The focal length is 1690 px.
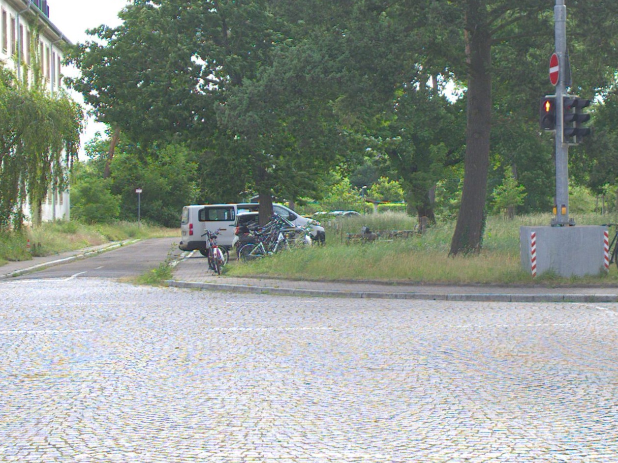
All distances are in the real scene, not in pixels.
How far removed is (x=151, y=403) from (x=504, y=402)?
2.75m

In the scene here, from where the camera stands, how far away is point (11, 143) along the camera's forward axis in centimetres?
6155

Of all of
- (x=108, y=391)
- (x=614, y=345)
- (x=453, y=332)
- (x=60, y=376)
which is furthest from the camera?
(x=453, y=332)

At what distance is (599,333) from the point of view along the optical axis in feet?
65.3

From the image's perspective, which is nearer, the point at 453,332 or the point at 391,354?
the point at 391,354

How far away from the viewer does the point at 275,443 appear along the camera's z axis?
10.8 m

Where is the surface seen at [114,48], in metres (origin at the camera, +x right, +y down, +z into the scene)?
(-5.84, -5.48, 50.62)

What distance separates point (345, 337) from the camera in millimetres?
19758

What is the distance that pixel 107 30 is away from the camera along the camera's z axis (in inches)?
2027

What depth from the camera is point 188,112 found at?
163 ft

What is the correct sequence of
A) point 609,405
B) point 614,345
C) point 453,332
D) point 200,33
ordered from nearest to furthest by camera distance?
1. point 609,405
2. point 614,345
3. point 453,332
4. point 200,33

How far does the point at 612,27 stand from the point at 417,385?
66.8ft

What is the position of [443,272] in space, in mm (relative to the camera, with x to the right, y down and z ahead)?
(2622, 789, 33010)

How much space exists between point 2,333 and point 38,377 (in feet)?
17.5

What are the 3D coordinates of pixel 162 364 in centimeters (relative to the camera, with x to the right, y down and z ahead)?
(-142, 128, 1626)

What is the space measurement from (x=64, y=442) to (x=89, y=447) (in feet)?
1.31

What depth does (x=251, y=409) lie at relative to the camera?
41.5 ft

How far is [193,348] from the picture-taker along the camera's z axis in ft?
59.6

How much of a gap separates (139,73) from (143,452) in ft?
135

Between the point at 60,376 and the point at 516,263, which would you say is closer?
the point at 60,376

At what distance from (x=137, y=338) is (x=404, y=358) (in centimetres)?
392

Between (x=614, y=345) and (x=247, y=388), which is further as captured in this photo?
(x=614, y=345)

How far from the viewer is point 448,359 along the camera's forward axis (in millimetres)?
17086
